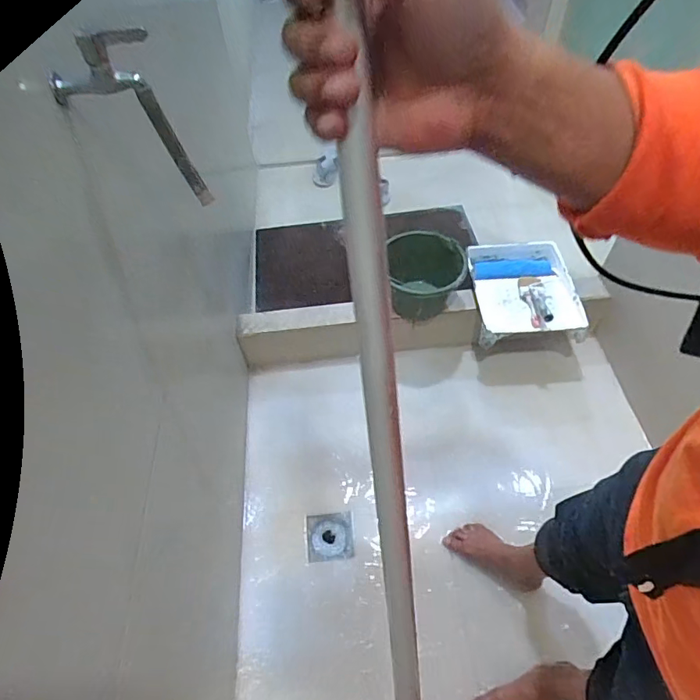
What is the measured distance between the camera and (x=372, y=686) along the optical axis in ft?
3.50

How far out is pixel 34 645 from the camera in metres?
1.02

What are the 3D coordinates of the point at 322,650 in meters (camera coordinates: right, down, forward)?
(-0.063, 0.684, 1.119)

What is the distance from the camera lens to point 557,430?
4.779 feet

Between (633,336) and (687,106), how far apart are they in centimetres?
146.3

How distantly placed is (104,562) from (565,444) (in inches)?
49.43

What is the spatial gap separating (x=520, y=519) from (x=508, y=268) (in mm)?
788

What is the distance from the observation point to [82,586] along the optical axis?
44.08 inches

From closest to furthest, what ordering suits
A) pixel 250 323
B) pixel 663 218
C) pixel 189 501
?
pixel 663 218 < pixel 189 501 < pixel 250 323

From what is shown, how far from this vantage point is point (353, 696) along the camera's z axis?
106.1cm

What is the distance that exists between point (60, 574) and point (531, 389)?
4.425 ft

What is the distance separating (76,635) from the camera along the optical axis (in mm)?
1078

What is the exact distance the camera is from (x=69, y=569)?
1.11m

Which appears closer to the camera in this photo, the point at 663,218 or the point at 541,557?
the point at 663,218

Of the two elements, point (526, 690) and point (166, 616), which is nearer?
point (526, 690)

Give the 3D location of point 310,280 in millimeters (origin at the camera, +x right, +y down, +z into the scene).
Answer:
(-165, -289, 2056)

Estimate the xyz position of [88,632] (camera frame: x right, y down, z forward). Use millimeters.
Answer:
(-579, 626, 1090)

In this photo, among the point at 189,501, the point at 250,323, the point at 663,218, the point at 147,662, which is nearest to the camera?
the point at 663,218

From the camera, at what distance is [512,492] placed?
53.45 inches

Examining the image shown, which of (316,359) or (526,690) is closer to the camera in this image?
(526,690)

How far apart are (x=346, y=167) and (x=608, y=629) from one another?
3.943ft

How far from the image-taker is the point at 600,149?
0.30m

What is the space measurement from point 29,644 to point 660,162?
1.32m
